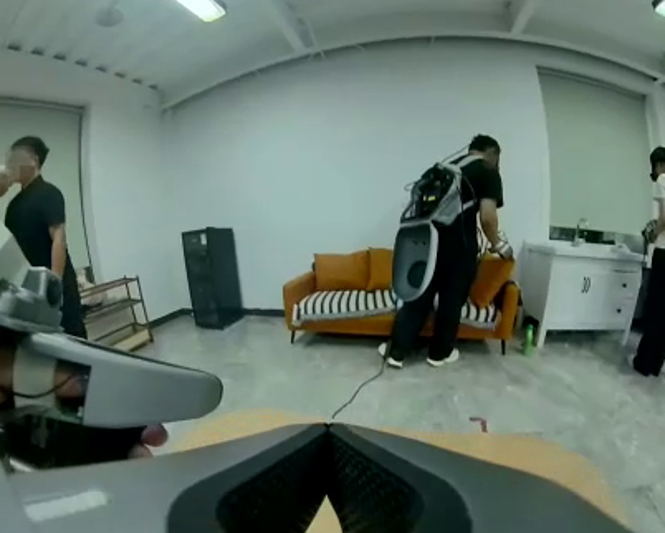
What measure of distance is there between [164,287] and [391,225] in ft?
8.912

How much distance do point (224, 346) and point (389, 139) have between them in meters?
2.320

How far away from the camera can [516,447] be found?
0.392m

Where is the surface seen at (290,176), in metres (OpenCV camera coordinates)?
(-0.404, -0.882, 2.399)

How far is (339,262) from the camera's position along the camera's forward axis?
2.187 m

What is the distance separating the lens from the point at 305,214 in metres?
2.421

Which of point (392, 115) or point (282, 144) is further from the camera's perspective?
point (282, 144)

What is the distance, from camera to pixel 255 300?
108.04 inches

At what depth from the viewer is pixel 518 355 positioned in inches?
59.31

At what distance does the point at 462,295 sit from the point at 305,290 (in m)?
1.217

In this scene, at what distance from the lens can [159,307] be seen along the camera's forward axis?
2.678m

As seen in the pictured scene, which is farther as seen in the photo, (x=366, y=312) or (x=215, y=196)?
(x=215, y=196)

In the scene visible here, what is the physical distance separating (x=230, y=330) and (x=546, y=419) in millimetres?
2626

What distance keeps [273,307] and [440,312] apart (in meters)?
1.820

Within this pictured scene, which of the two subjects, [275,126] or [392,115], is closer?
[392,115]

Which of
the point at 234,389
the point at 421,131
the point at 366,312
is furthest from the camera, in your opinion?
the point at 421,131

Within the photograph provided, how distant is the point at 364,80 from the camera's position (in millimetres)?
2070

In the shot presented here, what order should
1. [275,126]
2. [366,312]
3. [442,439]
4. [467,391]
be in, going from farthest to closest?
[275,126] → [366,312] → [467,391] → [442,439]

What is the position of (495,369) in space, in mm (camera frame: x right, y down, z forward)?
(1071, 644, 1378)

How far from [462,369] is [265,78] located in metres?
3.142

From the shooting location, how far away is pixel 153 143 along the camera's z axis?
2.527 meters

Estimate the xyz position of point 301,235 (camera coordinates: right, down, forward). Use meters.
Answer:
(-0.299, -0.304, 2.468)

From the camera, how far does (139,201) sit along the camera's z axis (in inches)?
95.62
